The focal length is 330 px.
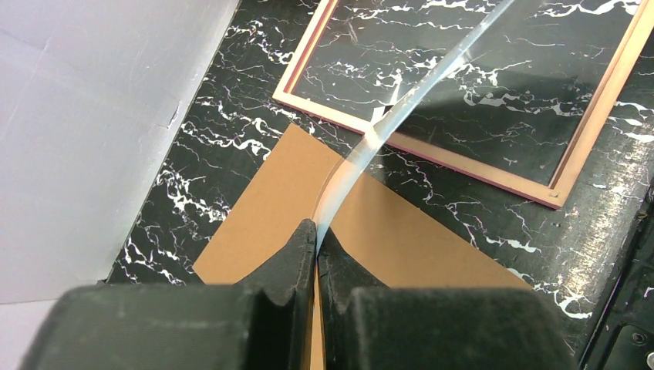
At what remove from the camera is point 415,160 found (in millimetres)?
457

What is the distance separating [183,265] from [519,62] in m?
0.60

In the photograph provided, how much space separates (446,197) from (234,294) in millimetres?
432

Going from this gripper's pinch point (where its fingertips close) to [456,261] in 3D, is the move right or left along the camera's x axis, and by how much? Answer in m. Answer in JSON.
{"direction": "right", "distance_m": 0.168}

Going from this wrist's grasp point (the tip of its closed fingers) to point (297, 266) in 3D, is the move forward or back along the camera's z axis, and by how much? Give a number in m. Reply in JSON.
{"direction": "back", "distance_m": 0.056}

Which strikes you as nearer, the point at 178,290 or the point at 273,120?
the point at 178,290

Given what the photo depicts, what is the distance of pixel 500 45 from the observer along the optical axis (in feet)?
1.45

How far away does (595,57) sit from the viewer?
39.3 centimetres

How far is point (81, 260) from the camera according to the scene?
634 mm

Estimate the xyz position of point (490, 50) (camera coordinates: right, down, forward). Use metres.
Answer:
(0.229, -0.186, 0.445)

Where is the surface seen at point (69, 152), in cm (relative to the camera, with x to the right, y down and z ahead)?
(-42.0, -6.0, 55.1)

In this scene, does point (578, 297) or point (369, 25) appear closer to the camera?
point (578, 297)

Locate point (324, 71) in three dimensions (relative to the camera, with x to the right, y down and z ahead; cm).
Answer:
(0.5, -19.3, 55.1)

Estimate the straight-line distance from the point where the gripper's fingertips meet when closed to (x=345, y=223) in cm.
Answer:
33.1

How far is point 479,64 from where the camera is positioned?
44.8 cm

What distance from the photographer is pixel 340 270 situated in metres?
0.09

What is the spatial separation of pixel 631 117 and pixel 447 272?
0.27m

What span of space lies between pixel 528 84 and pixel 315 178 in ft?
1.02

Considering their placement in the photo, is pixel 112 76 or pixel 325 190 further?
pixel 112 76

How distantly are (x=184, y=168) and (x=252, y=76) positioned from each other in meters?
0.22

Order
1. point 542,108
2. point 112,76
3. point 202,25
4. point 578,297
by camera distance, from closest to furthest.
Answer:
point 578,297, point 542,108, point 112,76, point 202,25

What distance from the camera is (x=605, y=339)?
0.34 m

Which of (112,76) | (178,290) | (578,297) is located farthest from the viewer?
(112,76)

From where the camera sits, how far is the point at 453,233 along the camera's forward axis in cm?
41.3

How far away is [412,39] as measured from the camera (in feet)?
1.63

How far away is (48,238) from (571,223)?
0.78 m

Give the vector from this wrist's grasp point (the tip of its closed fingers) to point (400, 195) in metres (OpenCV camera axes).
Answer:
(0.111, -0.008, 0.306)
